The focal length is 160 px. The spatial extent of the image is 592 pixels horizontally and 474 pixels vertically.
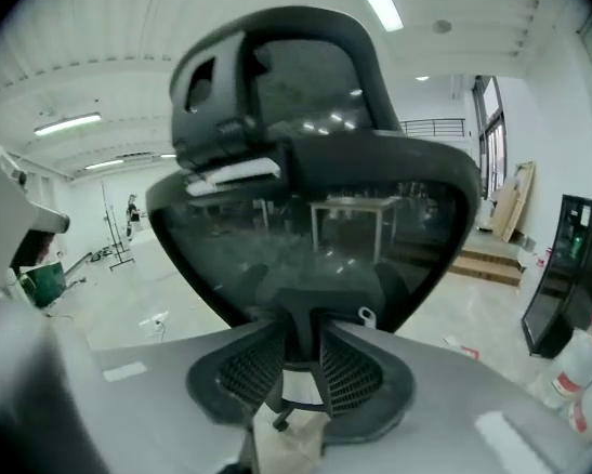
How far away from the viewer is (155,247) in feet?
6.34

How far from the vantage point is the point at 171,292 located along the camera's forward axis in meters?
1.66

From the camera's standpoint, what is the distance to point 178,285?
71.88 inches

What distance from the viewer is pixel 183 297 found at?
5.235 feet

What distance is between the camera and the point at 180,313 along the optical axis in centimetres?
134.0
